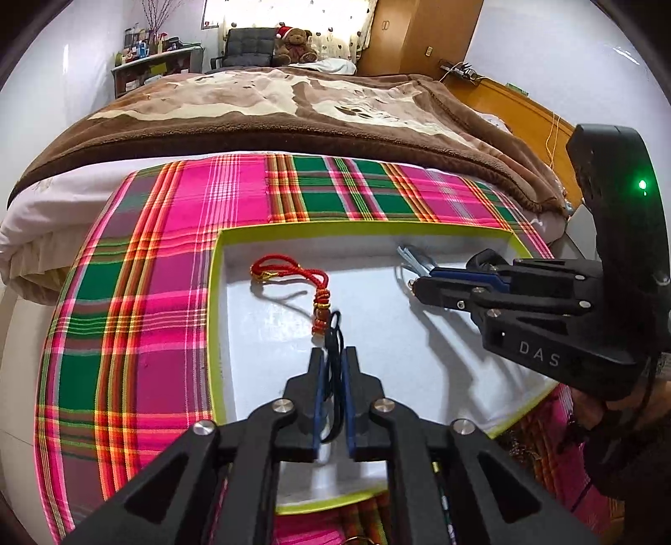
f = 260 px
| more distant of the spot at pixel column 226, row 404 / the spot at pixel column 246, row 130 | The spot at pixel column 246, row 130. |
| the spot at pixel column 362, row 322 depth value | 6.3 inches. |
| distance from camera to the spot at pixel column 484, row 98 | 44.4 inches. |
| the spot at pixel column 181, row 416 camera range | 4.2 inches. |
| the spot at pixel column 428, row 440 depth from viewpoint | 2.6 inches. |
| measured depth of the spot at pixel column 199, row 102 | 20.7 inches. |
